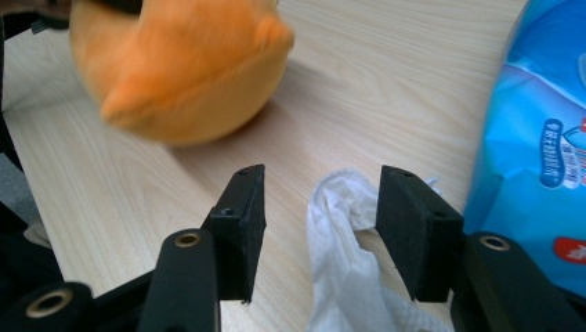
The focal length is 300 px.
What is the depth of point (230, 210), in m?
0.075
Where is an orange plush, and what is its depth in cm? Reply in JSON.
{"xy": [180, 65], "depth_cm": 15.4}
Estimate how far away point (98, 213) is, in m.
0.210
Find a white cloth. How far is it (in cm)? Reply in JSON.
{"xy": [357, 306], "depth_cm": 11.8}
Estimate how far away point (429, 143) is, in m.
0.190
